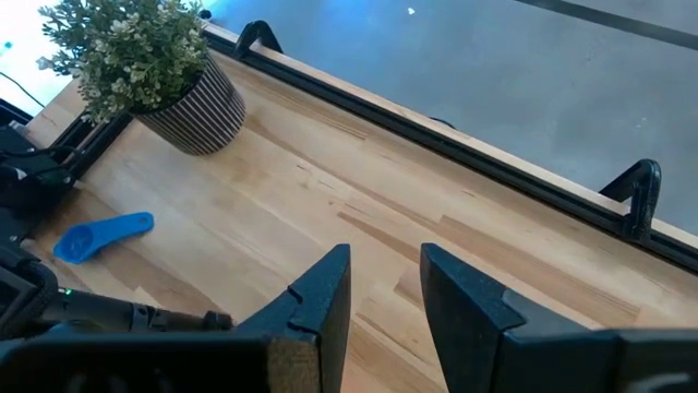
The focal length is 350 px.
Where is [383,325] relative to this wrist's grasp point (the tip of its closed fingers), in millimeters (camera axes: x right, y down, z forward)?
(22, 130, 299)

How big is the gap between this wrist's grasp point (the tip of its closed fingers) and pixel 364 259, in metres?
0.337

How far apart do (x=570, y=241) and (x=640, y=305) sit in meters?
0.090

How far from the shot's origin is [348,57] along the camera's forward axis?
1.704 metres

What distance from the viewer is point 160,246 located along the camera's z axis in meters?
0.495

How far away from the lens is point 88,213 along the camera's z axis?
536 millimetres

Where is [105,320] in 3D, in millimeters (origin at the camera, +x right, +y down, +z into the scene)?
(-159, 78, 221)

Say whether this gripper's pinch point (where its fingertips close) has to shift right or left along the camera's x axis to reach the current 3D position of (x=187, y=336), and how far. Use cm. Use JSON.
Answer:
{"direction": "left", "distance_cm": 2.7}

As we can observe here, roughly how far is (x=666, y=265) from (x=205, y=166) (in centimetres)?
60.0

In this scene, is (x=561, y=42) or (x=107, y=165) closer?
(x=107, y=165)

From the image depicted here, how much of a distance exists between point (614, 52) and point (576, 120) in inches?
15.58

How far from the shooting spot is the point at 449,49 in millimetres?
1624

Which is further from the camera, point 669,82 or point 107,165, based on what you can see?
point 669,82

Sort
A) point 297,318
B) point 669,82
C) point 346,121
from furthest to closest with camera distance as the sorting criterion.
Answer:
point 669,82, point 346,121, point 297,318

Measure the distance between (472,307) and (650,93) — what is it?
5.883ft

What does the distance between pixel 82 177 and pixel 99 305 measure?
45.2cm

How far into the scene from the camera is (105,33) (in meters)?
0.353

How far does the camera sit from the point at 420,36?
1.683m

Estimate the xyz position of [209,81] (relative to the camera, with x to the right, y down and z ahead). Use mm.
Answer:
(-189, -151, 455)

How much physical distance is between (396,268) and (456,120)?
3.866 feet

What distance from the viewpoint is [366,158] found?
492mm

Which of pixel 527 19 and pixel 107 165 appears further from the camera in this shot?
pixel 527 19

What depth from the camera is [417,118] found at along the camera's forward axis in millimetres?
493

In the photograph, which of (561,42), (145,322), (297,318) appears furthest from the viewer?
(561,42)

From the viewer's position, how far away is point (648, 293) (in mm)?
376

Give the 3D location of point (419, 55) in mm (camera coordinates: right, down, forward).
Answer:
(297, -664, 1640)

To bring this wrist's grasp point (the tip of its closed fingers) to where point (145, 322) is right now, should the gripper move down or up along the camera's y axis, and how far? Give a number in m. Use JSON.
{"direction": "down", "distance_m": 0.067}
